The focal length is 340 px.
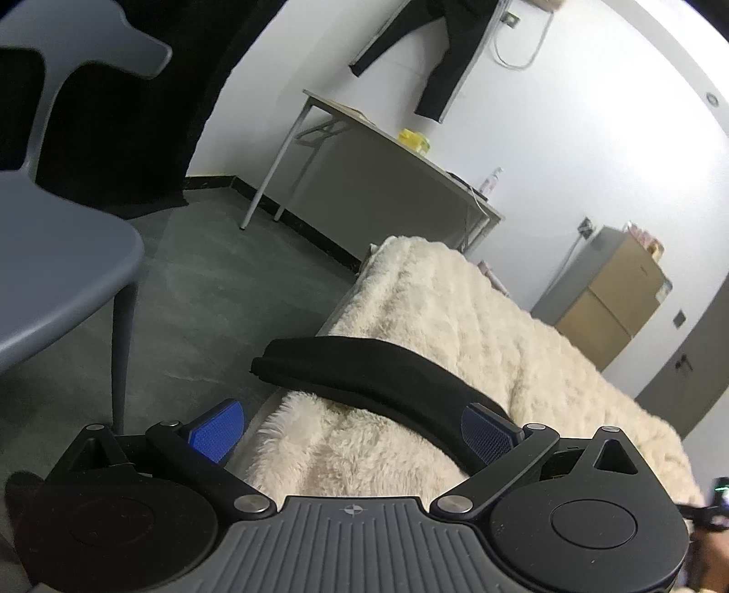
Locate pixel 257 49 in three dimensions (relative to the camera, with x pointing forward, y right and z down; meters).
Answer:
(1.172, -0.443, -1.299)

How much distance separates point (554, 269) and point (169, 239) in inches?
70.42

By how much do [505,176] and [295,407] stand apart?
1626mm

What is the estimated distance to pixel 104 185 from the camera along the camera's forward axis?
0.922 meters

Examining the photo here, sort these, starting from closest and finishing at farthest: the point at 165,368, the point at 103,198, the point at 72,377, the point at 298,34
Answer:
the point at 72,377
the point at 165,368
the point at 103,198
the point at 298,34

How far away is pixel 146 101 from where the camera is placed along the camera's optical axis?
83.6 cm

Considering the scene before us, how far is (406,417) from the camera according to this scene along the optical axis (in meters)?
0.273

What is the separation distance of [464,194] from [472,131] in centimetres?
53.5

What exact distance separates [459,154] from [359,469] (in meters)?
1.637

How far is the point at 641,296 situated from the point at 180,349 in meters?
1.747

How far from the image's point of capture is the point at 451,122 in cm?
141.1

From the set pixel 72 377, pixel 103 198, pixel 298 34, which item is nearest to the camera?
pixel 72 377

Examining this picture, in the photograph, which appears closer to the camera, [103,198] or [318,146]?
[103,198]

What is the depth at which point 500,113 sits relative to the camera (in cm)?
132.3

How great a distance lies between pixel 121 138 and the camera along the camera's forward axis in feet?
2.817

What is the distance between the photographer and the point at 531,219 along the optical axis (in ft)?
4.866

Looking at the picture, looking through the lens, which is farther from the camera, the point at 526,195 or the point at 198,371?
the point at 526,195

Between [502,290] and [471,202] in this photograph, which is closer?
[471,202]

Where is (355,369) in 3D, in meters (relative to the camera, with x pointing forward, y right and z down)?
(0.295, 0.003, 0.037)

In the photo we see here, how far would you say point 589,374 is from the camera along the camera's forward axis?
2.575ft

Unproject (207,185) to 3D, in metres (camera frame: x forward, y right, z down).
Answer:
(1.649, -0.792, -0.772)

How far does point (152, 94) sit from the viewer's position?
833mm

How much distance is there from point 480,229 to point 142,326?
1265 millimetres
